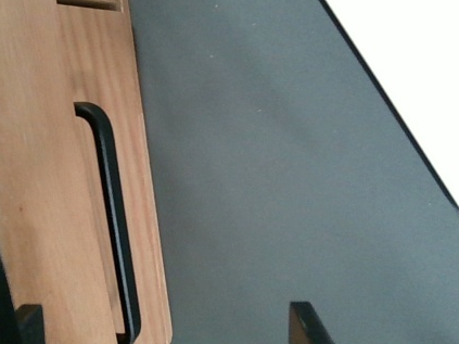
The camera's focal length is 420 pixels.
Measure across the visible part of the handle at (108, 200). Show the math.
Real size ≈ 15.7 cm
Edges: (90, 103), (134, 340)
Size in pixels = √((134 - 90)² + (340 - 103)²) = 241 px
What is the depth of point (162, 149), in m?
0.378
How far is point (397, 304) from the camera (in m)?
0.353
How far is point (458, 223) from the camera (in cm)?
31.9
